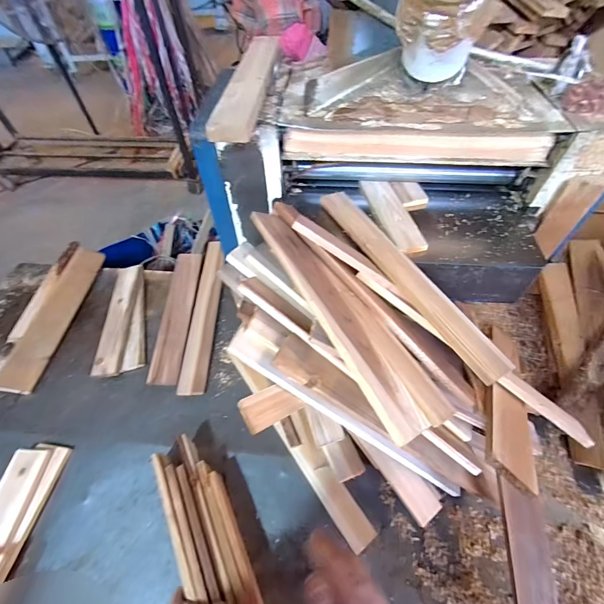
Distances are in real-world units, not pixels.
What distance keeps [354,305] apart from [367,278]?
77mm

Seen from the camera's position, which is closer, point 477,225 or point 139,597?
point 139,597

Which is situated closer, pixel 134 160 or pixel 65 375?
pixel 65 375

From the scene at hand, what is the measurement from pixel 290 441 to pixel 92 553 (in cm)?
40.5

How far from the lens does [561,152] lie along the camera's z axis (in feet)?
2.015

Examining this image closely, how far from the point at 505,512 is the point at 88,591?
2.365ft

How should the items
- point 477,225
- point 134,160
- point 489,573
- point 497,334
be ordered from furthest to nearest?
1. point 134,160
2. point 497,334
3. point 477,225
4. point 489,573

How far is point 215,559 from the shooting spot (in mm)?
527

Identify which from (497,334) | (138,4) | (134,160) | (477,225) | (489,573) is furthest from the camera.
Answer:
(134,160)

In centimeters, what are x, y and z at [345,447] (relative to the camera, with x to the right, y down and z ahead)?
(8.7, 28.9, 63.8)

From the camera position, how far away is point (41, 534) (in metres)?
0.599

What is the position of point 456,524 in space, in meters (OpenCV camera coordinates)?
(0.287, 0.415, 0.598)

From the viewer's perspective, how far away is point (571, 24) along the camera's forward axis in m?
0.890

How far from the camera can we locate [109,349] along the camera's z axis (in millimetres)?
791

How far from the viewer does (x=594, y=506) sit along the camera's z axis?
0.600 meters

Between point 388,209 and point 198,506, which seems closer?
point 198,506

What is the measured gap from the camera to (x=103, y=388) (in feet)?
2.453

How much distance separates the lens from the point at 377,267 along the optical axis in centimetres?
59.9

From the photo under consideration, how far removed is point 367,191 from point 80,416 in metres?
0.840

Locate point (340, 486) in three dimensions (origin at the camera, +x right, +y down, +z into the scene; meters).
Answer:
(0.071, 0.344, 0.599)

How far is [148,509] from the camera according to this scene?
0.619 metres

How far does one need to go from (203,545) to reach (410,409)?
16.64 inches

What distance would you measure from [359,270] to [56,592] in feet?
2.515
